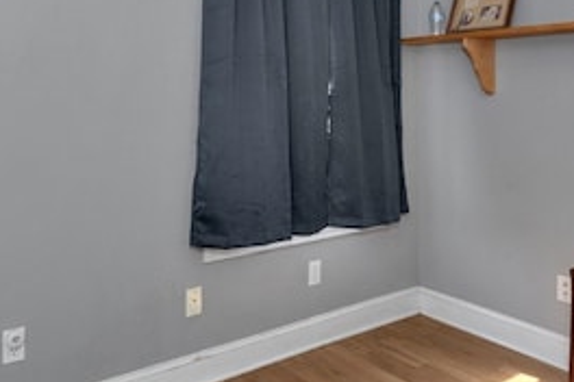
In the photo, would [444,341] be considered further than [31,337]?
Yes

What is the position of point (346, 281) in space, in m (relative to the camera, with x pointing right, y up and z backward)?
(0.29, -0.44, -3.14)

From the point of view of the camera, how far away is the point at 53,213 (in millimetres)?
2147

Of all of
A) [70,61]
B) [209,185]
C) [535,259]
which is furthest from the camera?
[535,259]

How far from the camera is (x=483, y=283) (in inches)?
125

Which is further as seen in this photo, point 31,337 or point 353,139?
point 353,139

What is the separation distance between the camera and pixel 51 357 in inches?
87.2

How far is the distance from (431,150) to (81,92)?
192 cm

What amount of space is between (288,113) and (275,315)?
36.3 inches

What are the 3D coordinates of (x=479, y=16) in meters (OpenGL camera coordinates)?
(0.92, 0.85, -2.90)

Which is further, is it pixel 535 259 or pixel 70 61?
pixel 535 259

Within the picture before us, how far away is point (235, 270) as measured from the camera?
106 inches

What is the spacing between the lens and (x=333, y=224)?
2978 millimetres

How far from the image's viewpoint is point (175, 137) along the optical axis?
2426mm

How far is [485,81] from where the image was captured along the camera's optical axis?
297 cm

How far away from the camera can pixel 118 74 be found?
87.9 inches

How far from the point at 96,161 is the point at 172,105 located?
0.38 meters

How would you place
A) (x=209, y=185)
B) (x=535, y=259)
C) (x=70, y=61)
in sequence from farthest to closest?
(x=535, y=259)
(x=209, y=185)
(x=70, y=61)

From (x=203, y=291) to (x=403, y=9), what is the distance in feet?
5.90

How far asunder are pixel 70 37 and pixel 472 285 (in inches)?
89.7

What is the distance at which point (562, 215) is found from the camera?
2821mm

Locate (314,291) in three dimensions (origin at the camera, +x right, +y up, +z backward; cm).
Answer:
(12, -47, -301)

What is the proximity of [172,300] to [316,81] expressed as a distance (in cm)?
115
